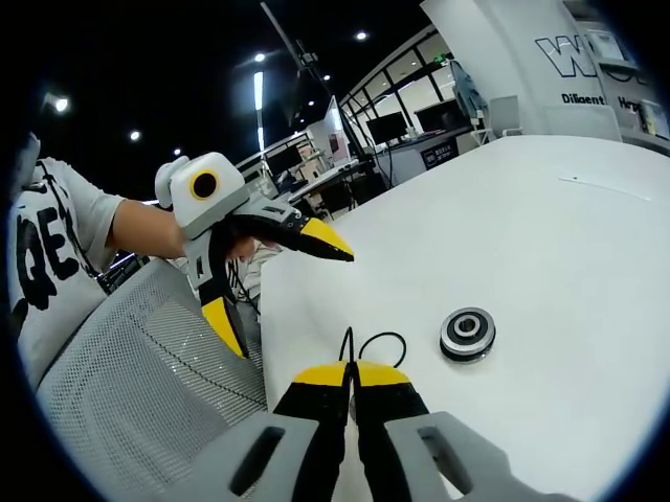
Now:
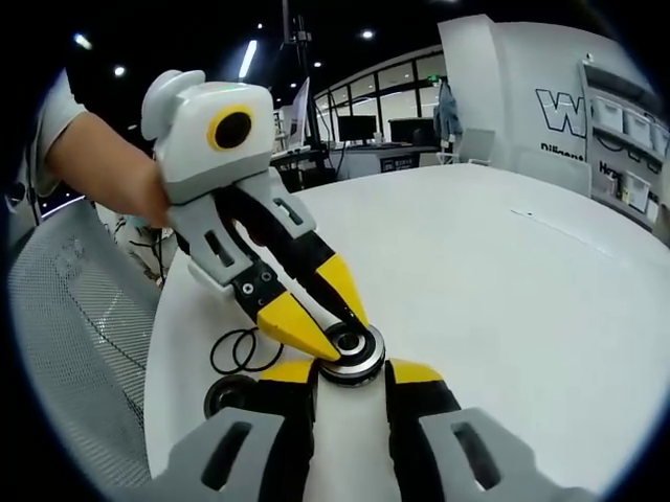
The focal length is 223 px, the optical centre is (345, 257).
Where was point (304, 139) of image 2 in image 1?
[349, 153]
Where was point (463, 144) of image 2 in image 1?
[492, 117]
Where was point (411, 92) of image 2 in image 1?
[425, 78]
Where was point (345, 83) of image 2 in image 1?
[360, 87]
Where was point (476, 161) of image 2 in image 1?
[510, 131]
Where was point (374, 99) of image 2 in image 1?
[392, 95]
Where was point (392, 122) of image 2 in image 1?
[418, 113]
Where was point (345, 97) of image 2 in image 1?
[365, 101]
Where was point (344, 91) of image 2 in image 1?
[362, 95]
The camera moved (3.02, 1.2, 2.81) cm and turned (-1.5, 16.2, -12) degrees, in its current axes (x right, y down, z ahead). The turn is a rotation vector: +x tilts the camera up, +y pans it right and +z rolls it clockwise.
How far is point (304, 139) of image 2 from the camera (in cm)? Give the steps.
Match in image 1: (349, 153)
Lens distortion: too large to triangulate
Depth ≈ 62.8 cm
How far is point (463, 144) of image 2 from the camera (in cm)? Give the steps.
Match in image 1: (492, 117)
Lens distortion: too large to triangulate
Depth ≈ 186.4 cm
